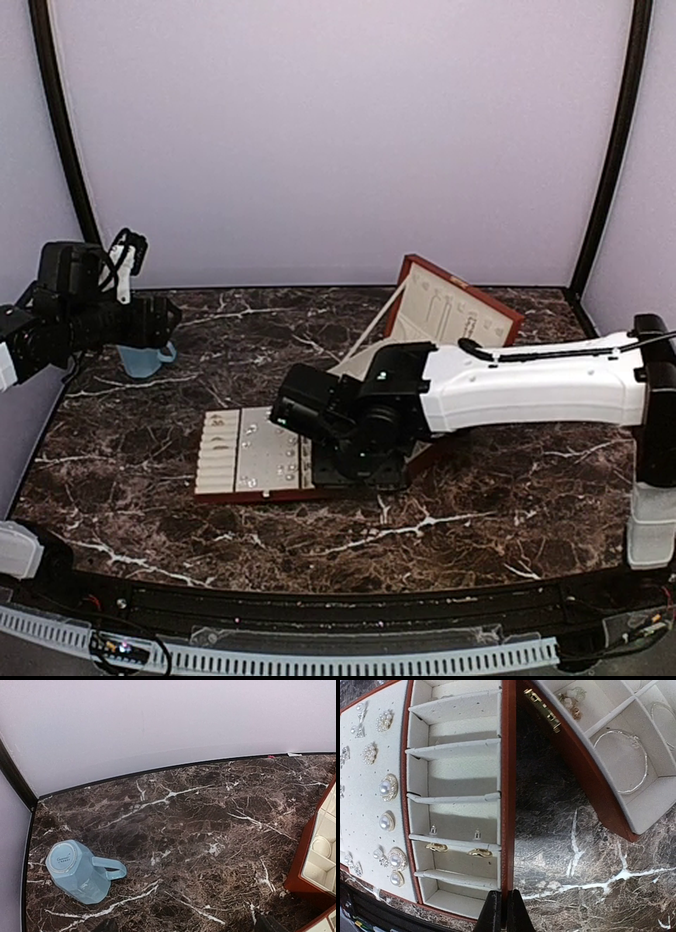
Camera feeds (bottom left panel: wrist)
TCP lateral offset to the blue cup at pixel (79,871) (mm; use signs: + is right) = -143
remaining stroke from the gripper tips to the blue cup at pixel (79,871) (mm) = 132
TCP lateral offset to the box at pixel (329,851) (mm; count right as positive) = +331
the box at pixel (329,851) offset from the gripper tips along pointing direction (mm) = 255
